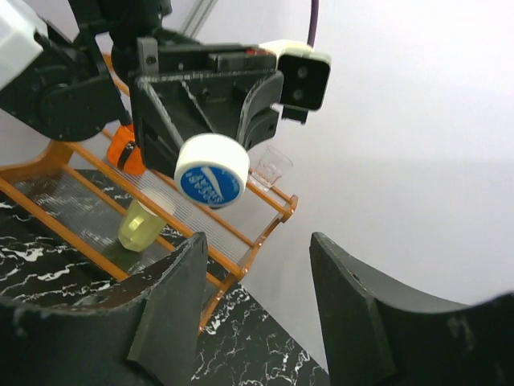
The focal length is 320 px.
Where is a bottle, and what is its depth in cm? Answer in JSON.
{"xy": [141, 227], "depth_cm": 61.1}
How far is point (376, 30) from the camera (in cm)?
66.6
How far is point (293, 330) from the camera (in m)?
0.802
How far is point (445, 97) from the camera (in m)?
0.628
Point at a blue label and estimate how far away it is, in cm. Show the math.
Pixel: (211, 185)
Edge pixels: (181, 185), (238, 185)
Apparent size = 238 - 181 = 57 px
Real size: about 2.4 cm
Depth = focal length * real size / apparent size = 320 * 2.4 / 57 = 13.5 cm
